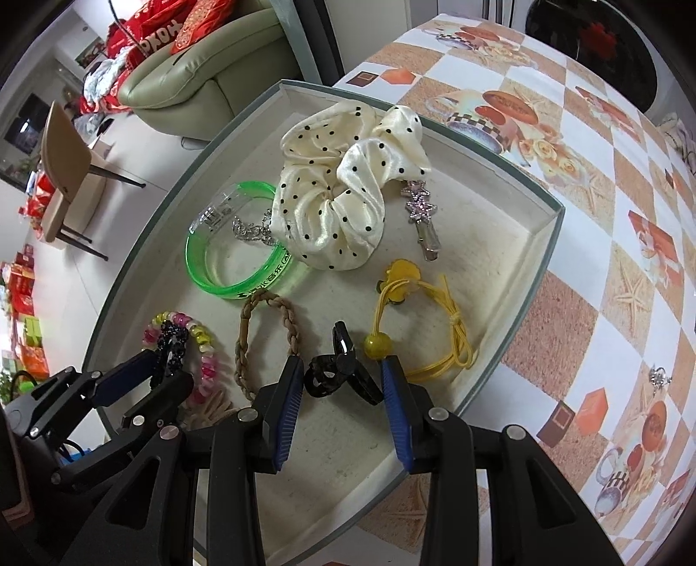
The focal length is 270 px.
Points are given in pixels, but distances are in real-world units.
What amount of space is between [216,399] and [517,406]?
0.568ft

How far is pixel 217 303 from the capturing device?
15.6 centimetres

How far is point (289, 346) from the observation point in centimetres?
14.0

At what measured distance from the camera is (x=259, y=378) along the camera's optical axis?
140 millimetres

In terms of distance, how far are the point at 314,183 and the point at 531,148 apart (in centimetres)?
16.7

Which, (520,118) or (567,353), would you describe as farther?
(520,118)

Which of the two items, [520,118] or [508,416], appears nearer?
[508,416]

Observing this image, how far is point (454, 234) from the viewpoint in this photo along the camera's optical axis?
138 millimetres

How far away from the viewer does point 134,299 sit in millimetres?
166

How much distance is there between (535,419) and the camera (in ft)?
0.36

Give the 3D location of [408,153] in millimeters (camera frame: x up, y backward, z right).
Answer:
(68, -110, 32)

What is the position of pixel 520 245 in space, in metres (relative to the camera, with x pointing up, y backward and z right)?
(0.031, -0.130, 0.105)

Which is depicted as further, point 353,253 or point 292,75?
point 292,75

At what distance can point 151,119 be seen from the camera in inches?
31.56

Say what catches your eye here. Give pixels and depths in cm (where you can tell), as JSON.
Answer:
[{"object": "silver star clip", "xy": [420, 218], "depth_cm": 13.7}, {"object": "yellow hair tie", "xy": [426, 327]}, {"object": "dotted cream scrunchie", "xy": [344, 192], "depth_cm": 12.5}, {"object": "shallow white tray", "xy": [540, 227], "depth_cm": 11.9}, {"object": "green bangle", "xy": [244, 279]}, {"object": "braided tan band", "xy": [266, 335]}]

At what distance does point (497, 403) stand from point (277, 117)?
9.79 inches

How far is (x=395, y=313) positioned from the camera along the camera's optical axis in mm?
135

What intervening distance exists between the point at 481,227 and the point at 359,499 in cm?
16.0
